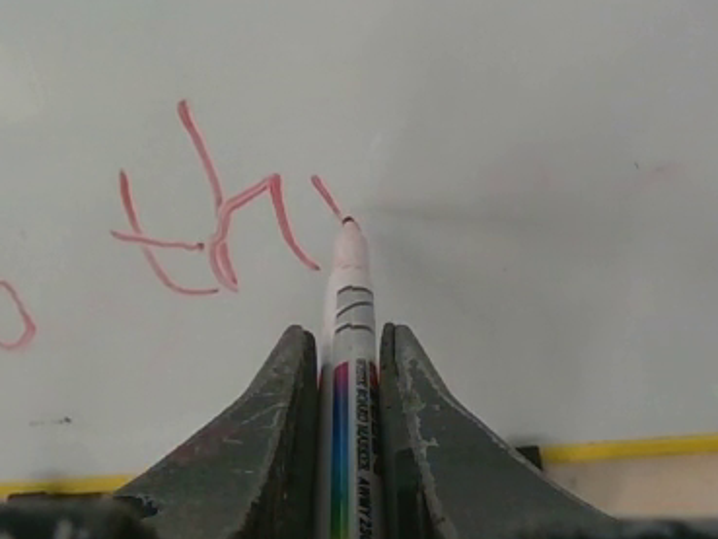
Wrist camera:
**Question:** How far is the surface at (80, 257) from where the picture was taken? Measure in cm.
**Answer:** Around 23.6 centimeters

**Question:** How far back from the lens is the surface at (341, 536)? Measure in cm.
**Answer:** Around 9.9 centimeters

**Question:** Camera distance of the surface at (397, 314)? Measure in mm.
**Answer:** Around 229 millimeters

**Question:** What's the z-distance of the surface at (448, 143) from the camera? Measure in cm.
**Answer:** Around 20.0 centimeters

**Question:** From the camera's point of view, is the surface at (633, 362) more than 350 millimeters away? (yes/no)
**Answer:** No

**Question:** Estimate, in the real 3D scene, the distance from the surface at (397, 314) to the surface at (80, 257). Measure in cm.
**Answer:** Around 8.9 centimeters

